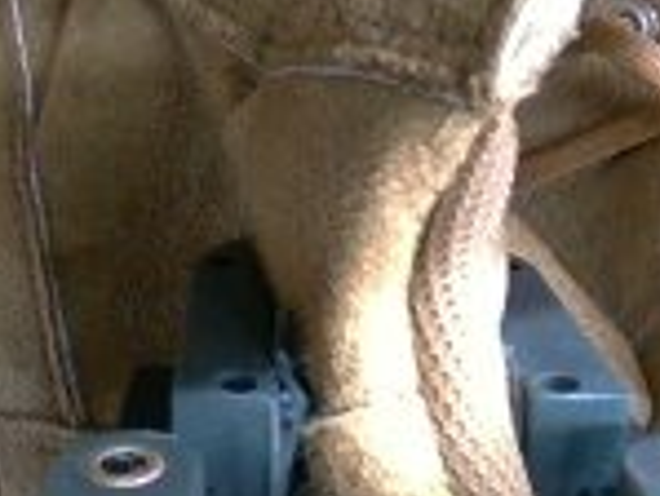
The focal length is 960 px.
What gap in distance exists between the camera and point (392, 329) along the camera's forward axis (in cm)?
8.2

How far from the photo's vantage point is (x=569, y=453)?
8.1cm

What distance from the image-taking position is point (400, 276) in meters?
0.083

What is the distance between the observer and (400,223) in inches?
3.24

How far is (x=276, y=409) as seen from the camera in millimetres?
80

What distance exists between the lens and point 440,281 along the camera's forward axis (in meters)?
0.083

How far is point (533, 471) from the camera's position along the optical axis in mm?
82
